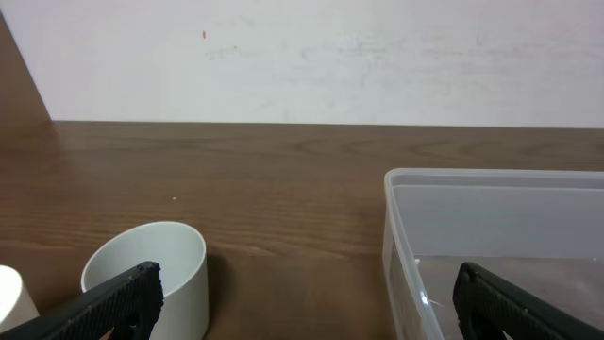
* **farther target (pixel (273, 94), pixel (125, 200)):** Pixel (273, 94).
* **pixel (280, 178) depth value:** 449 mm.
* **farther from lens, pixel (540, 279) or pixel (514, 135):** Pixel (514, 135).
